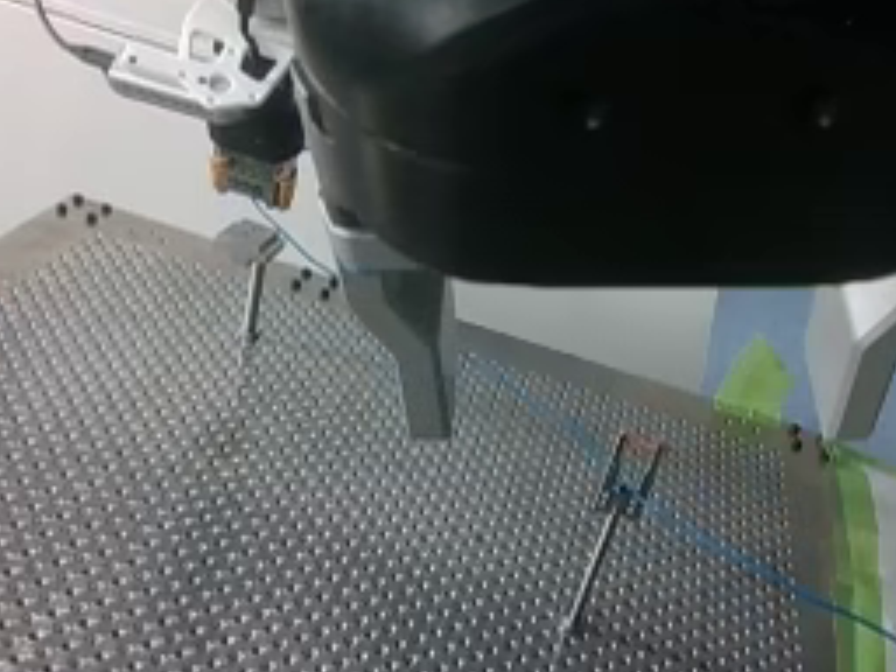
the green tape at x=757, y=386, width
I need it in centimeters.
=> 6.3 centimeters.
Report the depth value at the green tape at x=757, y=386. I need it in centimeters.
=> 110.8 centimeters.
